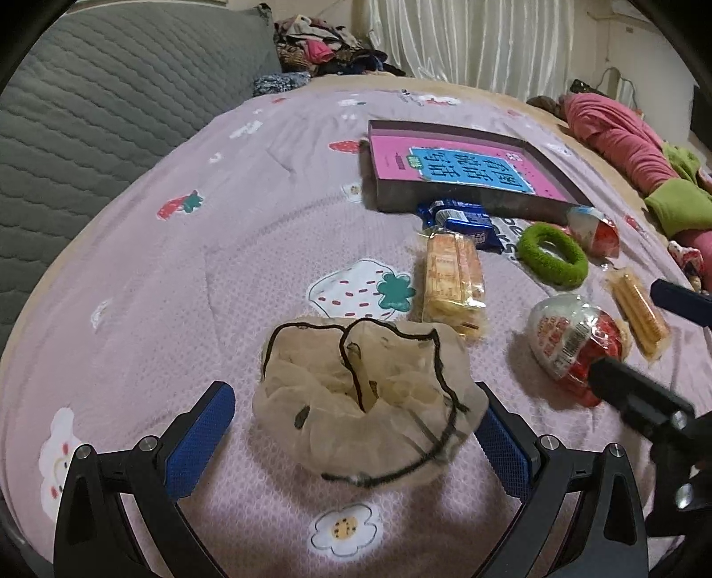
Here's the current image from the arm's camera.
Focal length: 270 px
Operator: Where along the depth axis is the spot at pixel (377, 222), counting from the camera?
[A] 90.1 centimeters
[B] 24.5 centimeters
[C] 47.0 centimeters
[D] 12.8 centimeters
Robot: [B]
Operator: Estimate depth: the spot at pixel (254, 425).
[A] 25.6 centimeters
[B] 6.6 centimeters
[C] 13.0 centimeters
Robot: [C]
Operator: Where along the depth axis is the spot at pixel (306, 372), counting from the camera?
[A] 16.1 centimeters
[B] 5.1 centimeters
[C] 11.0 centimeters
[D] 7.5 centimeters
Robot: [C]
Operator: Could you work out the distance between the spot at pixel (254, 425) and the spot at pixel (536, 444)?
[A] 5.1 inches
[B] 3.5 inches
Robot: [A]
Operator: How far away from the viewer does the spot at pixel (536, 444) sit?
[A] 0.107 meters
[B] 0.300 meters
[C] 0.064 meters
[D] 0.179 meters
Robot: [C]
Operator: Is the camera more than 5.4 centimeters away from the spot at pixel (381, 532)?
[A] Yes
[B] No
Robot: [A]
